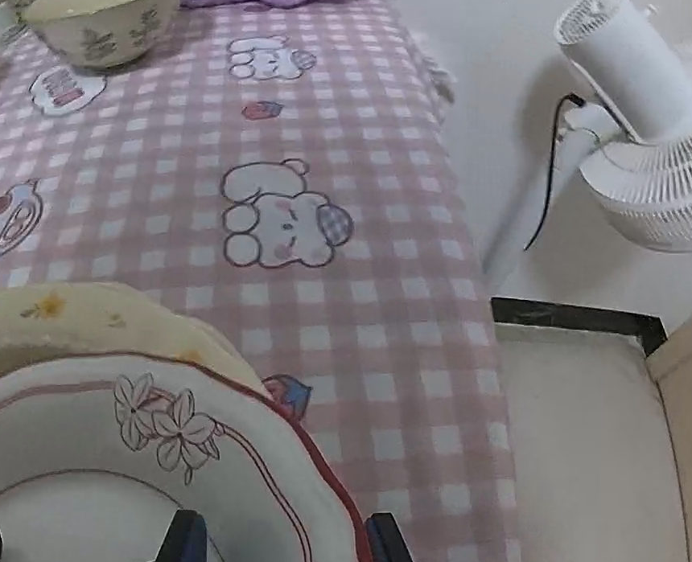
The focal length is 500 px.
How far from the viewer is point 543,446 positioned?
0.954 meters

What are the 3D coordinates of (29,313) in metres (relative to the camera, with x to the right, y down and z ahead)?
(-0.113, 0.006, 0.153)

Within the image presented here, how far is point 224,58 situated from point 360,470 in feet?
1.036

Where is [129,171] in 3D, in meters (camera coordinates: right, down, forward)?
(-0.121, -0.068, 0.263)

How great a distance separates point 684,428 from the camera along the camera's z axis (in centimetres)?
94.8

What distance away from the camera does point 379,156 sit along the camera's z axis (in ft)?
0.939

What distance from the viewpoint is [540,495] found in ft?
2.916

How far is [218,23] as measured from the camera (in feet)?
1.294

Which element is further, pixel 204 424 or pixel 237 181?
pixel 237 181

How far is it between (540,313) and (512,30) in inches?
27.72

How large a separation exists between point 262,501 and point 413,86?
1.037 ft

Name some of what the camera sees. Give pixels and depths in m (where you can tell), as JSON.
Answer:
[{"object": "white plate", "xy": [93, 453], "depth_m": 0.123}, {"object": "white floor fan", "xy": [681, 148]}, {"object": "yellow plate", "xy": [5, 341], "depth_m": 0.148}]

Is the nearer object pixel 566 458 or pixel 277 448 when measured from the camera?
pixel 277 448

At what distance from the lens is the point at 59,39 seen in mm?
279

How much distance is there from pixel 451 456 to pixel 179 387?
0.111m

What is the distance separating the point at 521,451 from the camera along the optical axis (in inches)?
37.03

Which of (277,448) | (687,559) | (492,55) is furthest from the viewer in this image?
(687,559)

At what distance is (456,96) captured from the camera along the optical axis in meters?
0.639
